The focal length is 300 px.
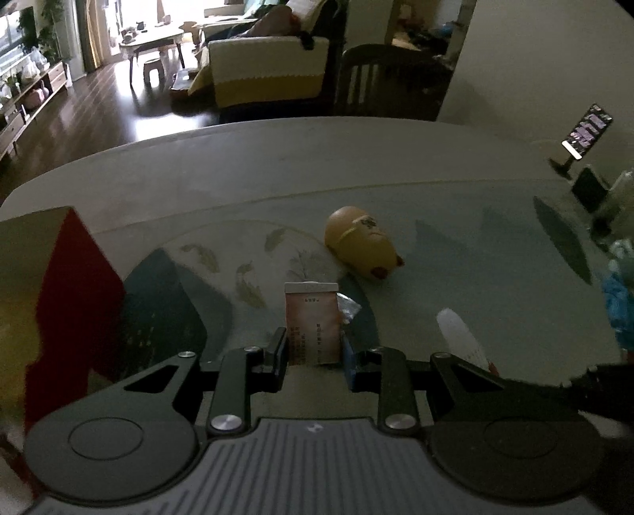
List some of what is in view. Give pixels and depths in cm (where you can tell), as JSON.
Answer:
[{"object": "yellowish pig-shaped toy", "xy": [363, 248], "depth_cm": 25.2}, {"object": "small pink sachet", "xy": [312, 329], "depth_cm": 15.1}, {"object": "red box", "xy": [51, 313]}]

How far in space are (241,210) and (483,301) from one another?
0.280m

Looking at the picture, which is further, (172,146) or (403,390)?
(172,146)

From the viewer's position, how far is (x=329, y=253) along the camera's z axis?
294 millimetres

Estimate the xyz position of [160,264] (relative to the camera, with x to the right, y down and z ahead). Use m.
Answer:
(-0.151, 0.000, 0.265)

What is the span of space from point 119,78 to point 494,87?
3742 mm

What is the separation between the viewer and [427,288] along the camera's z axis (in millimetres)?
282

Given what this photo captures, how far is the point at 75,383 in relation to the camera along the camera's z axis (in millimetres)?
134

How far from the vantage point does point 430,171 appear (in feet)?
1.322

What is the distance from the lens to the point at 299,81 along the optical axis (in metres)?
1.572

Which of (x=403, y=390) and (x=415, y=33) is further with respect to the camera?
(x=415, y=33)

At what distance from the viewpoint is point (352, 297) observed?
0.268 m

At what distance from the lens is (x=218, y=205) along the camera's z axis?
31.6 cm

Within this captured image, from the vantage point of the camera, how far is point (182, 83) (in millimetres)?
1916

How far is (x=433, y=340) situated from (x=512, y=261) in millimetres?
177

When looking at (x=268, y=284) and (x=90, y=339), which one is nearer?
(x=90, y=339)

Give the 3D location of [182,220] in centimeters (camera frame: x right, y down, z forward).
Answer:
(-14.3, -4.8, 29.9)

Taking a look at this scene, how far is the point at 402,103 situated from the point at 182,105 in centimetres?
169.3
